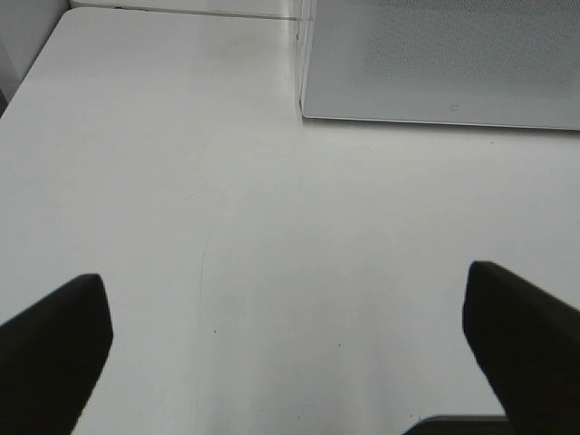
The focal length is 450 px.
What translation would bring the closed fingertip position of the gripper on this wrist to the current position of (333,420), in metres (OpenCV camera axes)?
(0.033, 0.130, 0.208)

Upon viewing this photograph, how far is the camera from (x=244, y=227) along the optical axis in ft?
1.443

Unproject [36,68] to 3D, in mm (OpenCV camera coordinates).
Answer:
(-329, -169, 591)

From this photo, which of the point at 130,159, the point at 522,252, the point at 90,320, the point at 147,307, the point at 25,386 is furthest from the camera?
the point at 130,159

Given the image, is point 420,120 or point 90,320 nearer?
point 90,320

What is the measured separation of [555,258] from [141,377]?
388 mm

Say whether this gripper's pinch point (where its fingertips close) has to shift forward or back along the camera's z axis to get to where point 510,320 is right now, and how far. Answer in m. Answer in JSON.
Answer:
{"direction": "back", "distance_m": 0.020}

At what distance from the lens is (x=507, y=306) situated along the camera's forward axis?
3.99 inches

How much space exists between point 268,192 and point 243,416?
0.218 metres

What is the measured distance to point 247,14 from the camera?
717mm

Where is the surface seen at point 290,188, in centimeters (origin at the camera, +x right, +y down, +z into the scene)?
(0.2, -0.9, 47.6)

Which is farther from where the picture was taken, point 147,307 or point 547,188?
point 547,188

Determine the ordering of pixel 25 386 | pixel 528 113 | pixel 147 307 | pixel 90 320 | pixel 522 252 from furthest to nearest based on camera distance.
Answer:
pixel 528 113 > pixel 522 252 > pixel 147 307 > pixel 90 320 > pixel 25 386

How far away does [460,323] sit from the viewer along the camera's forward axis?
0.386 m

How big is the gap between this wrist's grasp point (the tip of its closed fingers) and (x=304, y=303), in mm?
276

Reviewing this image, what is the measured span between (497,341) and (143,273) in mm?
344

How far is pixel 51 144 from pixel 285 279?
30.7 centimetres

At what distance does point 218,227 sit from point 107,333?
0.318 metres

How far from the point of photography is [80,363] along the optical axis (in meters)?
0.105

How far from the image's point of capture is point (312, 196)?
471mm

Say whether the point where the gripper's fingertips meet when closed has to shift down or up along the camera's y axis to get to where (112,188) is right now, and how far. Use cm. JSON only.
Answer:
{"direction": "up", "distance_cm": 4.1}

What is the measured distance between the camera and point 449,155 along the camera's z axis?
52.2cm

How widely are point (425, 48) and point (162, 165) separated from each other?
0.307m

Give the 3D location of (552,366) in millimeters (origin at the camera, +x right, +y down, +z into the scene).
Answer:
(51, 33, 87)

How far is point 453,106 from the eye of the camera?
52.7 centimetres

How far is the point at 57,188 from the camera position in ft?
1.507
